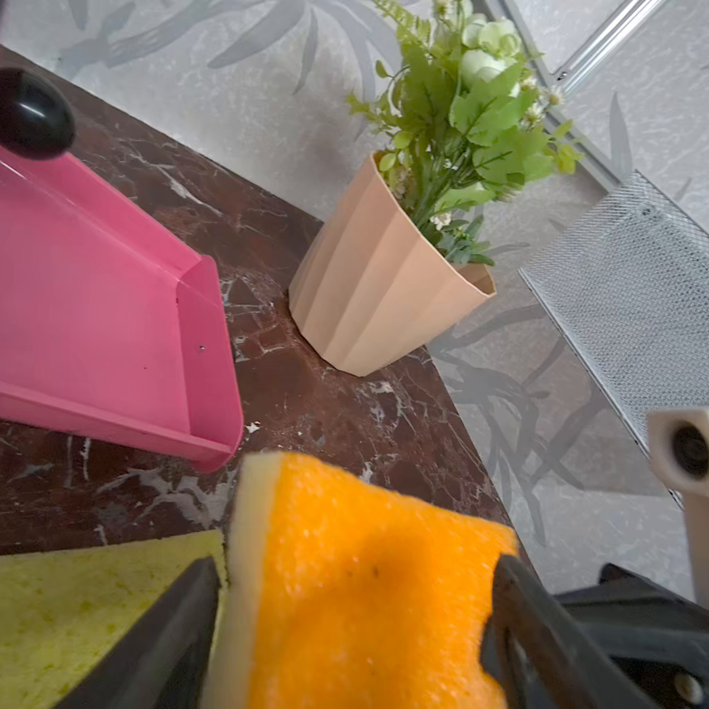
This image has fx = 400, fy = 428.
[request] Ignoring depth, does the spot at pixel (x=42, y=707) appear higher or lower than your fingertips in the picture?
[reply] lower
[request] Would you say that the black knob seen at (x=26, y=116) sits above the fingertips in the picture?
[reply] yes
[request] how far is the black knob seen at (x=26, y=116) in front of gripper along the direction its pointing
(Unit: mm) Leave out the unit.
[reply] 108
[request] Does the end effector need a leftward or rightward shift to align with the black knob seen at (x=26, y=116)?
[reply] left
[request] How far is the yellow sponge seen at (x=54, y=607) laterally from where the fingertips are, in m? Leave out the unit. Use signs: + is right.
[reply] -0.141
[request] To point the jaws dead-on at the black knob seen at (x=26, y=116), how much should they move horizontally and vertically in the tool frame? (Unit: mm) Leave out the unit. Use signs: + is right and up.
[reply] [-122, 95]
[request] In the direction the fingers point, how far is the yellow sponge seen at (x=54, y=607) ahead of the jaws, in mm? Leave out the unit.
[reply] 54
